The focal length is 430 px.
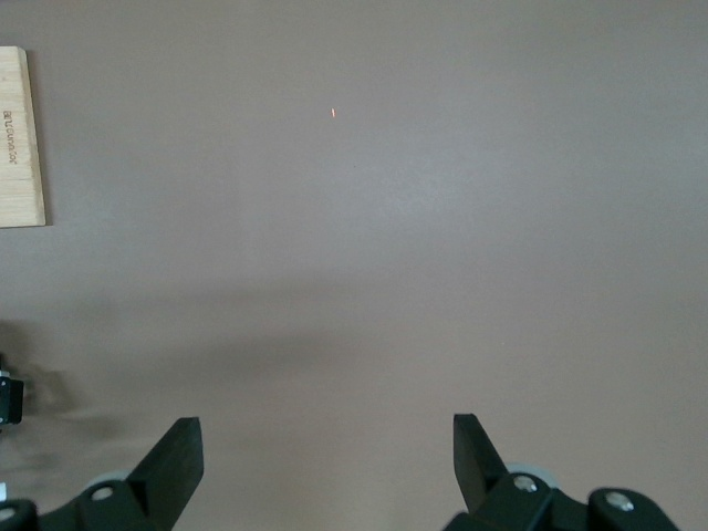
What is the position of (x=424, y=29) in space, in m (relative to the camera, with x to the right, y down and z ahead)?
(0.092, -0.326, 0.581)

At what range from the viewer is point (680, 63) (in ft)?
1.934

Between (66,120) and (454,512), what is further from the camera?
(454,512)

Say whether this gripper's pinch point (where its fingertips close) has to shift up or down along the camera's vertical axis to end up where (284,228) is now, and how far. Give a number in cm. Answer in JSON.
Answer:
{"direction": "up", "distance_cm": 11.5}

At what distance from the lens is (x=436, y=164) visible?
600mm

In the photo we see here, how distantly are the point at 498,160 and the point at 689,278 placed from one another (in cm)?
33.3

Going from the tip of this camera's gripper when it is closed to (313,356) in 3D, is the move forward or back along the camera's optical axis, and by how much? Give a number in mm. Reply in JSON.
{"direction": "forward", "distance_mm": 461}

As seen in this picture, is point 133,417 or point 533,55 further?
point 133,417

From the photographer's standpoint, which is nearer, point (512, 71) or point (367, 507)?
point (512, 71)

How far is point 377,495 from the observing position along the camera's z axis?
0.648m

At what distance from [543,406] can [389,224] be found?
35.7 centimetres

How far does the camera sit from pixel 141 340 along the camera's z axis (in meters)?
0.620

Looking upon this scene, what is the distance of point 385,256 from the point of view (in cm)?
61.2

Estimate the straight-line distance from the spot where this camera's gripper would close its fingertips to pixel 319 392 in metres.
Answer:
0.485

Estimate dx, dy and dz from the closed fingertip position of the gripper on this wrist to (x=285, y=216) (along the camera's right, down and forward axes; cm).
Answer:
(-8.9, -13.2, 44.1)

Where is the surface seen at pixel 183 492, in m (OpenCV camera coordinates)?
(-0.054, 0.070, 0.132)

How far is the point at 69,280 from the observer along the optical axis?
610mm

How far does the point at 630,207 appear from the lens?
609 mm

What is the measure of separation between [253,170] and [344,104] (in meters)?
0.156

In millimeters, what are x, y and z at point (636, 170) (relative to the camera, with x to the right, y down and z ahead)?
(398, -137, 604)

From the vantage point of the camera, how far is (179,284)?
612 millimetres

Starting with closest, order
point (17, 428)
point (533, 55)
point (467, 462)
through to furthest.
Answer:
point (467, 462) < point (533, 55) < point (17, 428)

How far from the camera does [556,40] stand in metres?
0.585

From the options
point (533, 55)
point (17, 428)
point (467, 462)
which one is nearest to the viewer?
point (467, 462)

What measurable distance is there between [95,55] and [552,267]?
703 mm

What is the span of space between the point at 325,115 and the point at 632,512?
1.883 ft

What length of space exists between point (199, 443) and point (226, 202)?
493 millimetres
